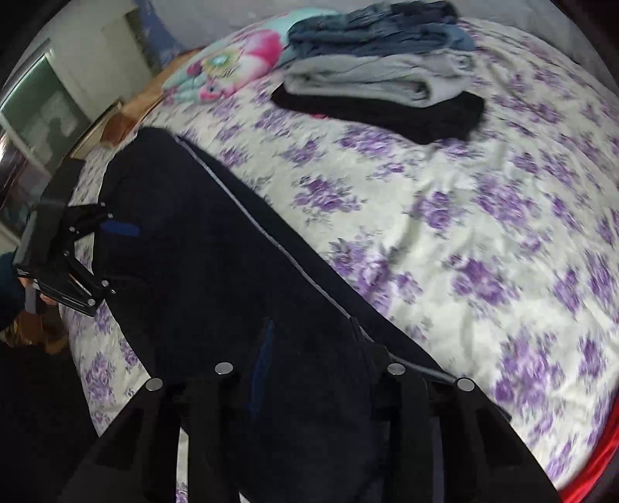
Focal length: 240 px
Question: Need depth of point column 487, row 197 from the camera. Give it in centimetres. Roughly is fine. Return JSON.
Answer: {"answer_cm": 17}

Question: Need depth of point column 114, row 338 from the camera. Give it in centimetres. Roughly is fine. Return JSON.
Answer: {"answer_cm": 20}

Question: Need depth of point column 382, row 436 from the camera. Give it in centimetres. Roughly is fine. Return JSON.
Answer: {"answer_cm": 12}

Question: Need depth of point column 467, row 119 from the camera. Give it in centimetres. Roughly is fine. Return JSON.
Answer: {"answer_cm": 20}

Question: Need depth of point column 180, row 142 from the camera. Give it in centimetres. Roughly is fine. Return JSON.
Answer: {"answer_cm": 31}

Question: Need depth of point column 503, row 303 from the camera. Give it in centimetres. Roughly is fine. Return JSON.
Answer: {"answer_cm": 13}

